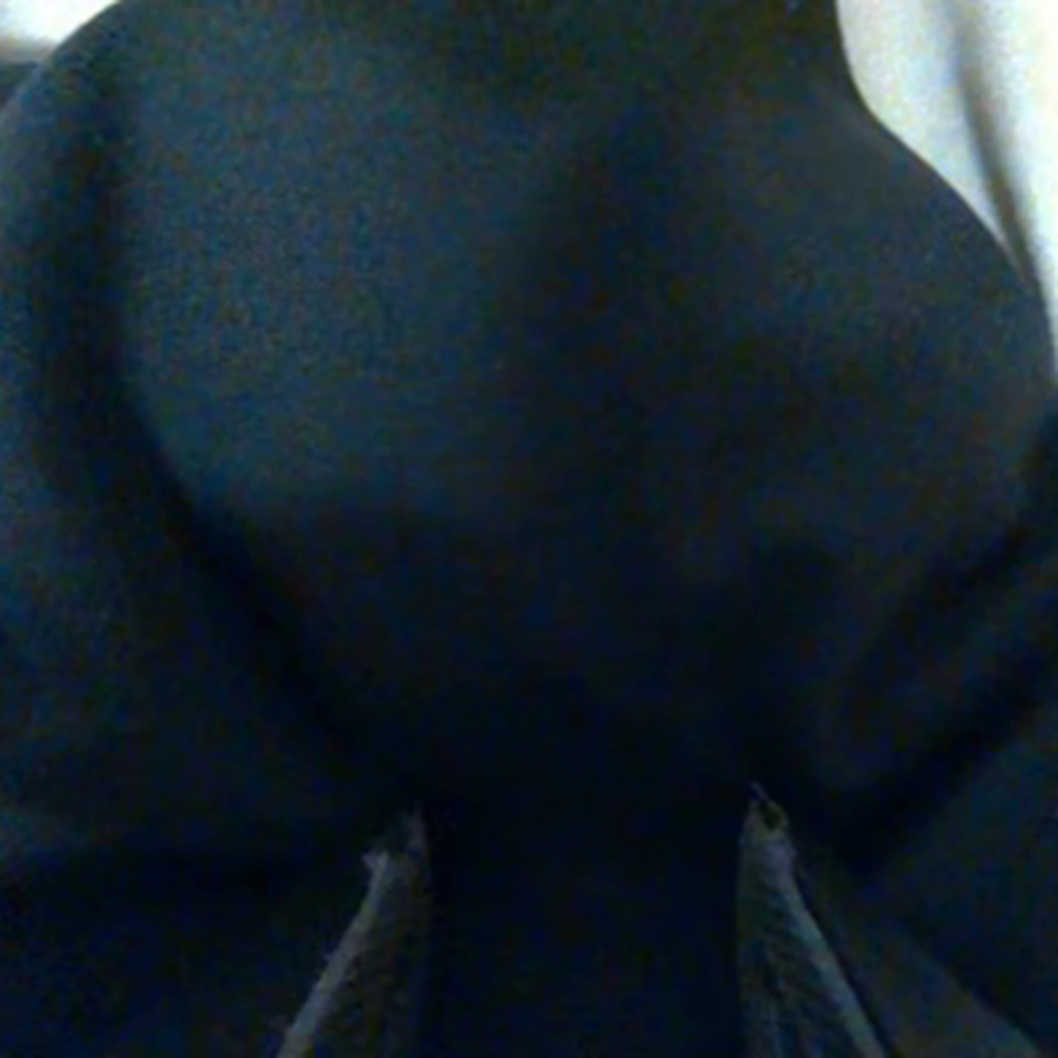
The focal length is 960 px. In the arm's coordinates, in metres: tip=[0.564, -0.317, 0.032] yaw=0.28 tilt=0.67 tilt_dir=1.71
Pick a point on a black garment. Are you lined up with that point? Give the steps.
Black garment: at (365, 415)
Going straight down, the gripper lands at: (574, 862)
Gap right in the image: about -0.025 m
Gap up in the image: about 0.049 m
Image right, in the arm's axes = (cos(yaw), sin(yaw)) = (cos(0.28), sin(0.28)) = (0.961, 0.276)
Image up, in the arm's axes = (-sin(yaw), cos(yaw)) = (-0.276, 0.961)
Move = gap right * image right + gap up * image up = -0.025 * (0.961, 0.276) + 0.049 * (-0.276, 0.961) = (-0.038, 0.040) m
New position = tip + move = (0.564, -0.317) + (-0.038, 0.040) = (0.526, -0.277) m
Distance to move = sqrt((-0.038)^2 + 0.040^2) = 0.055 m
Lined up (within 0.02 m)? 0.055 >= 0.02, so no
